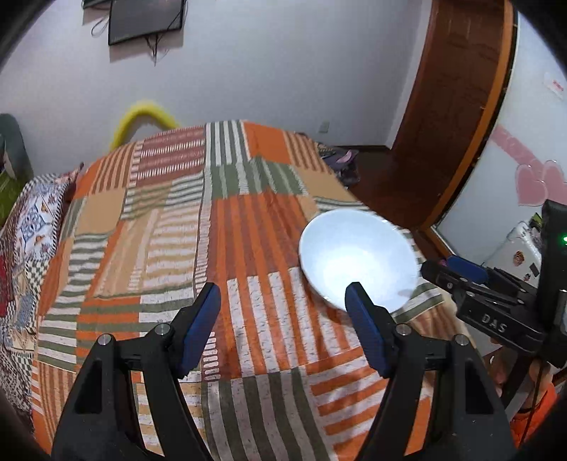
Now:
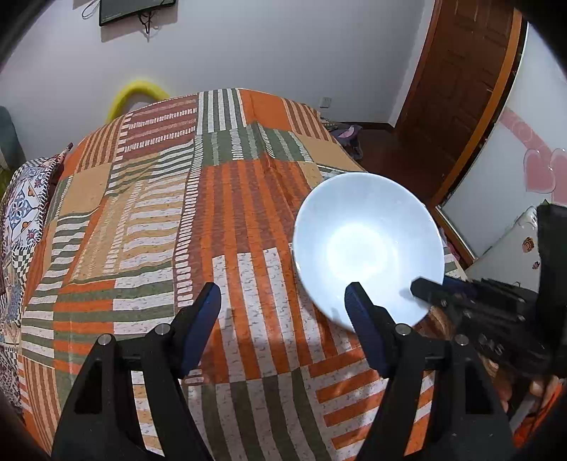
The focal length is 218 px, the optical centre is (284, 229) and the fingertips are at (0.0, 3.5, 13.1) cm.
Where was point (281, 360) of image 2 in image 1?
[283, 359]
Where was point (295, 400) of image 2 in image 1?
[294, 393]
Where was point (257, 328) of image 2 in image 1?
[264, 335]
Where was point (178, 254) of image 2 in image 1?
[197, 277]
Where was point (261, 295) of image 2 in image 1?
[267, 309]
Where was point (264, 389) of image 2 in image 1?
[269, 382]
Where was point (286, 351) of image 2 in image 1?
[286, 353]
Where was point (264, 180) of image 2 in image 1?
[267, 214]
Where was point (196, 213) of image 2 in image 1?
[210, 241]
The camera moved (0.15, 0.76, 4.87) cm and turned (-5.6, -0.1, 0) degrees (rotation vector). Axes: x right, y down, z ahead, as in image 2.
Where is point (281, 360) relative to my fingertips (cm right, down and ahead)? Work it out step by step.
Same point in image 1: (283, 359)
Lens distortion: too large to triangulate
Depth by eye ≈ 14.2 cm
Right of the camera ≈ -0.2 cm
Down from the camera ≈ 9.7 cm
From the fingertips = (right, down, depth) − fingertips = (-0.2, 9.7, 14.2) − (0.0, 3.5, 13.1) = (-0.2, 6.2, 1.1) cm
If I closed now, would that point be between the fingertips? no
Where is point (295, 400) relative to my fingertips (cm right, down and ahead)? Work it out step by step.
Same point in image 1: (294, 393)
Lens distortion: significant, but it mostly cancels in the depth
Corrected for the turn = (294, 393) rotated by (5.6, 0.1, 0) degrees = (294, 362)
Disparity in y = 362 − 400 = -38 px
Pixels from centre = 362 − 229 = 133 px
Depth = (focal length × move down − pixels from centre × move ahead) ÷ disparity = (218 × 0.76 − 133 × 4.87) ÷ (-38) = (165.68 − 647.71) ÷ (-38) = -482.03 ÷ (-38) = 12.7 cm
Right of the camera ≈ 0.8 cm
Down from the camera ≈ 12.9 cm
From the fingertips = (right, down, depth) − fingertips = (0.8, 12.9, 12.7) − (0.0, 3.5, 13.1) = (0.8, 9.4, -0.4) cm
If I closed now, would that point be between the fingertips? no
